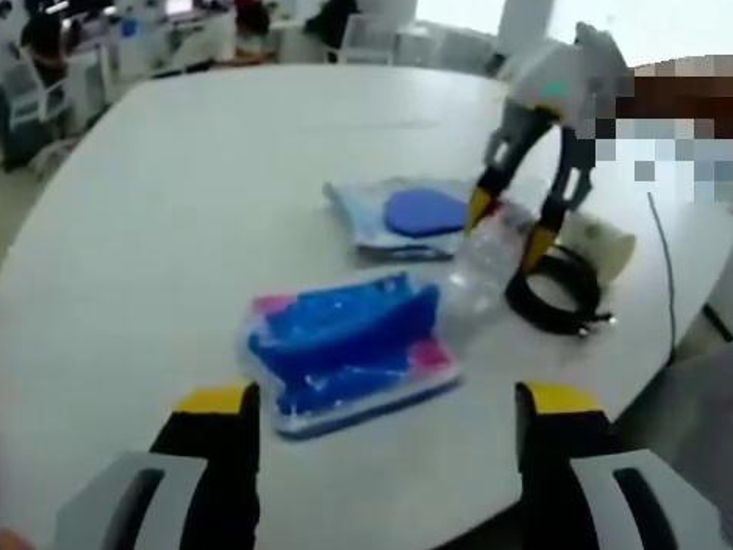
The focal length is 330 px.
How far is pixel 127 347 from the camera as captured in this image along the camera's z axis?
209mm

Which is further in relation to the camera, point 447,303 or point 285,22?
point 285,22

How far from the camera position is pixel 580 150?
20.8 cm

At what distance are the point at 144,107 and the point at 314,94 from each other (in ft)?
1.424

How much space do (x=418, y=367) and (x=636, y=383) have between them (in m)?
0.222

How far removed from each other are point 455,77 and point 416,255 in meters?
1.075

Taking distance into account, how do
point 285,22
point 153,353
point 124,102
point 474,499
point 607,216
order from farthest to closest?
point 285,22
point 124,102
point 607,216
point 153,353
point 474,499

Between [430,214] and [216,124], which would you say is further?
[216,124]

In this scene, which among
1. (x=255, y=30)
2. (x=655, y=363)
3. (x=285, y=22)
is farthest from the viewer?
(x=285, y=22)

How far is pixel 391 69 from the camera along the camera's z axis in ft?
3.324

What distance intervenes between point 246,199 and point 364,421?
276 mm

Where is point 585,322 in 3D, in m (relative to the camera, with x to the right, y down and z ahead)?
(0.204, 0.049, 0.262)

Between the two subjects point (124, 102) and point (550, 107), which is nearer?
point (550, 107)

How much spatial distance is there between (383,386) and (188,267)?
0.666ft

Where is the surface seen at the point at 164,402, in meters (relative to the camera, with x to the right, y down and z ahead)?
(-0.141, 0.091, 0.188)

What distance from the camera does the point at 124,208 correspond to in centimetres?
32.4

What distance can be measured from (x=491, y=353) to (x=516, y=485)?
10.9 centimetres

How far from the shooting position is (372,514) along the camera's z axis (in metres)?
0.159

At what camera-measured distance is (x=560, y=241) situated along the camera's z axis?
0.335 m

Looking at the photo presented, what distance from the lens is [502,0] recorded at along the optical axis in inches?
88.02

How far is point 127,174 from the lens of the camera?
14.95 inches

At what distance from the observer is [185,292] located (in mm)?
256

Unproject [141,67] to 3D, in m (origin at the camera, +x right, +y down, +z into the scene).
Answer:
(-2.543, -2.178, 2.482)
